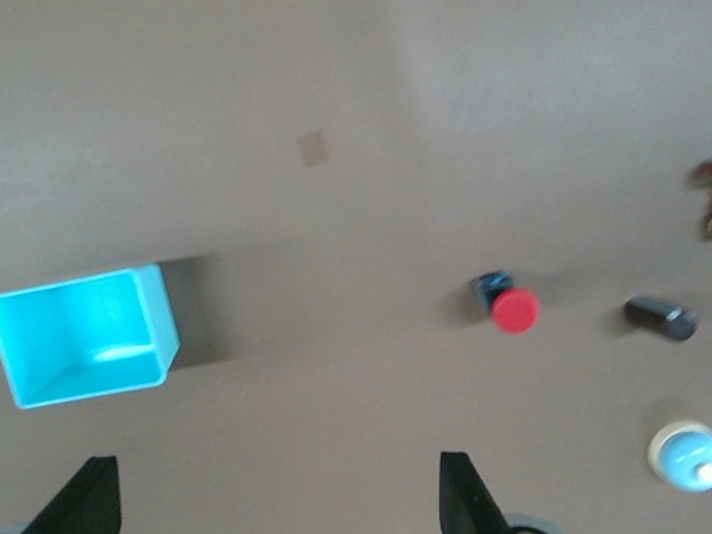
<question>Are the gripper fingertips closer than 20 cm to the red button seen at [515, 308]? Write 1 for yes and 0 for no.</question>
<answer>0</answer>
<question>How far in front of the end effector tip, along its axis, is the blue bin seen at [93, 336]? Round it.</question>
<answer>Looks like 15 in.</answer>
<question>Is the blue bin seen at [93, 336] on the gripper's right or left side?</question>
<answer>Should be left.</answer>
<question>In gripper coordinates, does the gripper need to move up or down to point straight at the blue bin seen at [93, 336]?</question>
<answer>It's down in the gripper's frame.</answer>
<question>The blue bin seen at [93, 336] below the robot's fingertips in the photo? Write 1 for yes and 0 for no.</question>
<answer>0.</answer>
